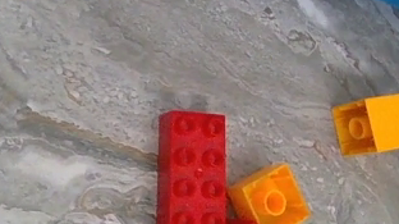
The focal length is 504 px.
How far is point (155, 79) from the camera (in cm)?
28.3
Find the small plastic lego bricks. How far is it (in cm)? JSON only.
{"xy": [191, 173], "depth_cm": 25.8}
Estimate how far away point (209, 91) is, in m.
0.29
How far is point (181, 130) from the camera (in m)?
0.26
